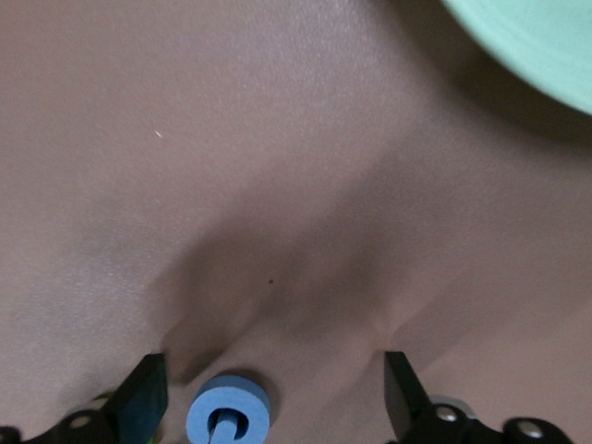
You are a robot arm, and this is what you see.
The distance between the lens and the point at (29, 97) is 13.3 cm.
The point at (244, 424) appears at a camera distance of 15.4 cm.
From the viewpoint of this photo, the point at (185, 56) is 13.0 cm away.
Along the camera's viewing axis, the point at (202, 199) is 13.9 cm out.
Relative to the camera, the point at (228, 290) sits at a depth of 14.6 cm.
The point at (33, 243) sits 14.3 cm from the camera.
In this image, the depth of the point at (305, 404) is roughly 15.6 cm.
